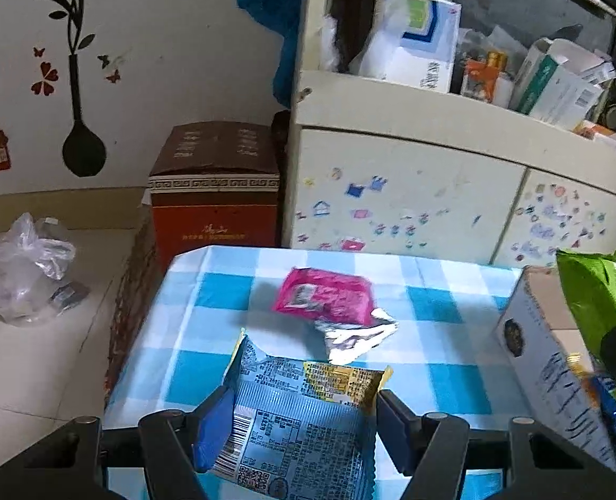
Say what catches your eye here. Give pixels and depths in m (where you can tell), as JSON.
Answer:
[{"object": "green packet", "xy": [603, 307], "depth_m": 0.127}, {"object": "blue checked table", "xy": [449, 381], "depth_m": 0.315}, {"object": "silver foil packet", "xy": [354, 339], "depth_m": 0.328}, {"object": "pink packet", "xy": [322, 302], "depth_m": 0.326}, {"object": "brown carton", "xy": [216, 190], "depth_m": 0.603}, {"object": "clear plastic bag", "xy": [33, 270]}]

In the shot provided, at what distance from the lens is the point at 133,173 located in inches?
35.15

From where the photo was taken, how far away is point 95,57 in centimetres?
72.4

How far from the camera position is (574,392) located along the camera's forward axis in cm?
23.9

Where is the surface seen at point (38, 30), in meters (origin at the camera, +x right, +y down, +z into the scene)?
(-0.612, -0.541, 0.653)

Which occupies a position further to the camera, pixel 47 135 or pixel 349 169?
pixel 47 135

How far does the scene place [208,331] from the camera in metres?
0.342

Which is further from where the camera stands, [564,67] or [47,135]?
[47,135]

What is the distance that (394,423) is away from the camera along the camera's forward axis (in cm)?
11.3

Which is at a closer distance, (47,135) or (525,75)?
(525,75)

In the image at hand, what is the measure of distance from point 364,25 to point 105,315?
2.220 feet

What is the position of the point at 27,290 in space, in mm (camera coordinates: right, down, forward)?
(-546, 59, 628)

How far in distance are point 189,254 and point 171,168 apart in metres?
0.212

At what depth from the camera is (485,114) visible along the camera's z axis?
1.227ft

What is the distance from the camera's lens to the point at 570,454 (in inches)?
2.58

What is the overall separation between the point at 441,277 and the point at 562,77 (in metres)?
0.278

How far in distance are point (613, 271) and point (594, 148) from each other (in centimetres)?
36.3

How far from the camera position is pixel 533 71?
1.194 feet
